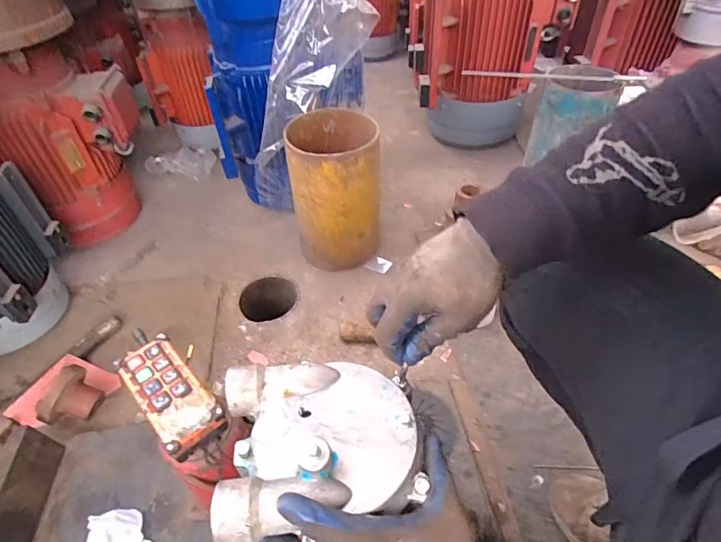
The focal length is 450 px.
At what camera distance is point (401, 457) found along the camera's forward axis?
0.378 metres

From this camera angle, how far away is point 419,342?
16.37 inches

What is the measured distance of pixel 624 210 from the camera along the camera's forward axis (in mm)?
364

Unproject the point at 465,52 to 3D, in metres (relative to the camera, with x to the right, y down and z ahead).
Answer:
(0.319, -0.663, 1.355)

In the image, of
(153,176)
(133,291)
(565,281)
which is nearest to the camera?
(565,281)

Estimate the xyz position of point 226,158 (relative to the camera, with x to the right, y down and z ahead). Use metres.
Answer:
(-0.360, -0.300, 1.197)

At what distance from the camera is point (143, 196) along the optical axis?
55.37 inches

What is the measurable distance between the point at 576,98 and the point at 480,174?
468 millimetres

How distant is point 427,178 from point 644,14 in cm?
74.1

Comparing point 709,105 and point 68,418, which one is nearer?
point 709,105

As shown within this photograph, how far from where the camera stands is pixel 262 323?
105.6 cm

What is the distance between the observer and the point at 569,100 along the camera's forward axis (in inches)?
35.39

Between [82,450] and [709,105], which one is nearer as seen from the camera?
[709,105]

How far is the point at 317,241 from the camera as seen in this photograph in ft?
3.575

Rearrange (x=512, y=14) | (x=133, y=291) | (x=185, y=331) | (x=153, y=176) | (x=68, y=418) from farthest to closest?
1. (x=153, y=176)
2. (x=512, y=14)
3. (x=133, y=291)
4. (x=185, y=331)
5. (x=68, y=418)

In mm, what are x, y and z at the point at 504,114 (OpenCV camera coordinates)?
(475, -515, 1471)

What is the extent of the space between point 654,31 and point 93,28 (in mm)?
1700

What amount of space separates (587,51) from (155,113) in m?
1.411

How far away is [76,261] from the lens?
4.003 ft

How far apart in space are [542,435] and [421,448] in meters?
0.528

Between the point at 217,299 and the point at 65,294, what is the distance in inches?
14.17

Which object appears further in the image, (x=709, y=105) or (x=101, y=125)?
(x=101, y=125)

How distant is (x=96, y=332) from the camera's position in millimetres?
1029
